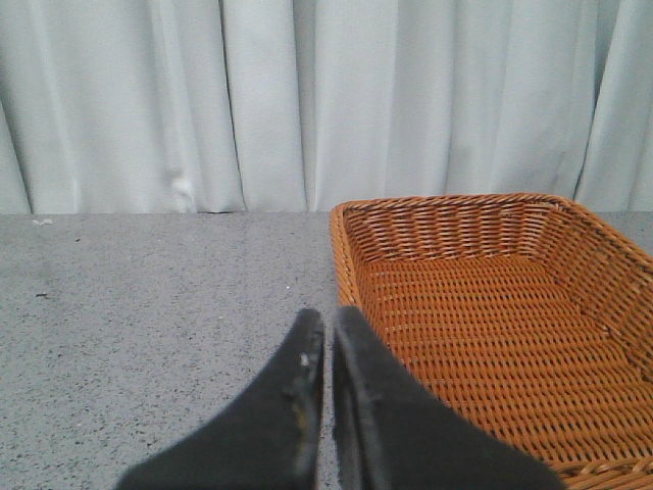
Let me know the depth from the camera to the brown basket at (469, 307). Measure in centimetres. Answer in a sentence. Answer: Relative to the camera, the brown basket at (469, 307) sits at a depth of 42 cm.
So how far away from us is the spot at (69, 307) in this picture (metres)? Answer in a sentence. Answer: From where the picture was taken, the spot at (69, 307) is about 0.45 m away.
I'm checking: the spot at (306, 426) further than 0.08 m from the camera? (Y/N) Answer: N
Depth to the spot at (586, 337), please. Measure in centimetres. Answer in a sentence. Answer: The camera is separated from the spot at (586, 337) by 38 cm.
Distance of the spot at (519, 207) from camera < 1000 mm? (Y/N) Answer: Y
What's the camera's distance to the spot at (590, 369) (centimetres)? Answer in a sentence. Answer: From where the picture was taken, the spot at (590, 369) is about 35 cm away.
